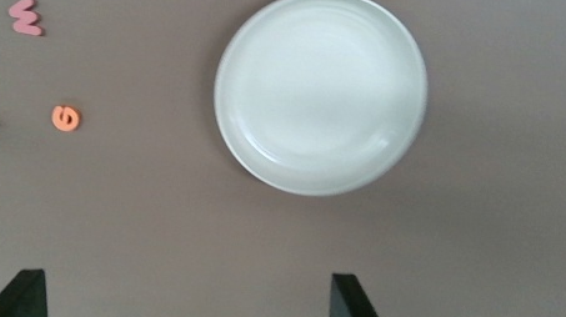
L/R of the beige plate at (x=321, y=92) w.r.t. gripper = right
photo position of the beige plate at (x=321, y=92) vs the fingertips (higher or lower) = higher
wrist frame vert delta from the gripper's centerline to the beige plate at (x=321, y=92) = up by 38 millimetres
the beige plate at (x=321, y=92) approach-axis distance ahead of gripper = 319 millimetres
